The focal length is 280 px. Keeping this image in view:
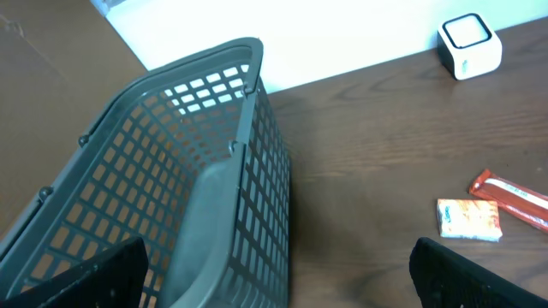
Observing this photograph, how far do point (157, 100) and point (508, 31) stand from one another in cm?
78.8

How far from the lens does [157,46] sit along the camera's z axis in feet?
2.452

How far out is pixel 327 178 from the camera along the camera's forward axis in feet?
1.820

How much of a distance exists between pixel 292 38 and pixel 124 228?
0.568m

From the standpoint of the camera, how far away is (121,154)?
0.465 m

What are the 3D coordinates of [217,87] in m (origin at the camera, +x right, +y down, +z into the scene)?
(-0.108, -0.121, 0.510)

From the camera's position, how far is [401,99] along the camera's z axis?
0.619 m

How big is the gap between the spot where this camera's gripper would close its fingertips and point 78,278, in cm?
5.5

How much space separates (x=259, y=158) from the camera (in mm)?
340

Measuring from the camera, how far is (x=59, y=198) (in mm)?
361

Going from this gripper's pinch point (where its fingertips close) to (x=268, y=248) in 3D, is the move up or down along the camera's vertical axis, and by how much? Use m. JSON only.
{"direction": "down", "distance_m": 0.079}

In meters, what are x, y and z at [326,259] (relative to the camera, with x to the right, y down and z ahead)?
(0.082, 0.171, 0.448)

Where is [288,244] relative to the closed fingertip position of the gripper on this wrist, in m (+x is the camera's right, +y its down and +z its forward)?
(0.024, 0.126, 0.395)

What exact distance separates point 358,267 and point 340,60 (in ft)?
1.745

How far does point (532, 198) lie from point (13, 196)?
0.773 meters

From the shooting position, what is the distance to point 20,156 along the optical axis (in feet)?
1.506

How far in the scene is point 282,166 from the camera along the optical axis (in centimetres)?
48.7

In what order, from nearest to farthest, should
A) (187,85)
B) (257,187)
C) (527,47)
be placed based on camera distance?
(257,187), (187,85), (527,47)

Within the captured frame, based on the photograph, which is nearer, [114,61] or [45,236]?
[45,236]

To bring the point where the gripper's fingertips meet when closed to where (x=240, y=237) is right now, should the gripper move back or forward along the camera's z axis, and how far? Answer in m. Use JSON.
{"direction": "forward", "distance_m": 0.149}

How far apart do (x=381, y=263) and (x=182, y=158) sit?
1.445ft

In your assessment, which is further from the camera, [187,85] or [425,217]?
[187,85]

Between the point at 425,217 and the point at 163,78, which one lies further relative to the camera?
the point at 163,78

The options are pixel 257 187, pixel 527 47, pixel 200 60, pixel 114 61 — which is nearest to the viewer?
pixel 257 187

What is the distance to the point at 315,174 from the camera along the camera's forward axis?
22.53 inches

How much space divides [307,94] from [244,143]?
0.518 metres

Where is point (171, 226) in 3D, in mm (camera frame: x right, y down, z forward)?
(-203, 141, 539)
